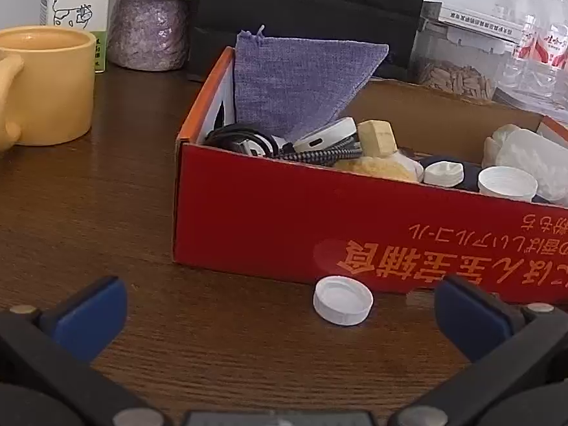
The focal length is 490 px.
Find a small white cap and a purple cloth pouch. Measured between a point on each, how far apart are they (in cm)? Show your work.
Small white cap: at (343, 302), depth ≈ 23.1 cm
Purple cloth pouch: at (293, 85), depth ≈ 40.1 cm
Gap in the image plane ≈ 13.4 cm
Depth gap = 40.1 - 23.1 = 17.0 cm
Distance = sqrt(gap in the image plane^2 + depth gap^2) = sqrt(13.4^2 + 17.0^2) = 21.6 cm
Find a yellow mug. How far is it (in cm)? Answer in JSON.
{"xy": [34, 98], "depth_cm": 32.2}
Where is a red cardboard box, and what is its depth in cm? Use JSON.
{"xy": [264, 217], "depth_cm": 23.3}
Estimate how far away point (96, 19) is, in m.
0.504
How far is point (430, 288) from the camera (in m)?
0.256
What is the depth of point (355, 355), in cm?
21.1
